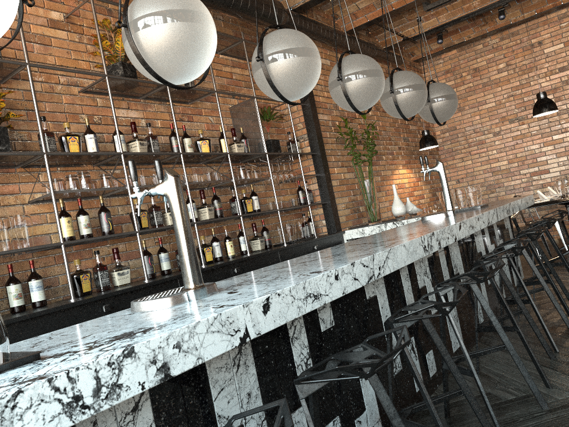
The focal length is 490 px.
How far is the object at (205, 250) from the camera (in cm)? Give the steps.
Opposite edges: (202, 236), (210, 264)
True size: about 24.9 cm
Size in the image = sqrt((210 - 202)^2 + (264 - 236)^2) = 29 px
Distance from the camera = focal length * true size / size in the image = 490 * 24.9 / 29 = 420.7 cm
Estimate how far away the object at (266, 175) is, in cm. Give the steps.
Opposite edges: (263, 164), (267, 185)
True size: about 22.7 cm
Size in the image = sqrt((267 - 263)^2 + (185 - 164)^2) = 21 px
Distance from the camera = focal length * true size / size in the image = 490 * 22.7 / 21 = 529.7 cm
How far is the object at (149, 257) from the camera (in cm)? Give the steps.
Opposite edges: (145, 240), (151, 279)
True size: about 29.0 cm
Size in the image = sqrt((151 - 145)^2 + (279 - 240)^2) = 39 px
Distance from the camera = focal length * true size / size in the image = 490 * 29.0 / 39 = 364.4 cm
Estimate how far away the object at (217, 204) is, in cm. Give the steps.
Opposite edges: (213, 187), (220, 217)
True size: about 28.1 cm
Size in the image = sqrt((220 - 213)^2 + (217 - 187)^2) = 31 px
Distance from the camera = focal length * true size / size in the image = 490 * 28.1 / 31 = 444.2 cm
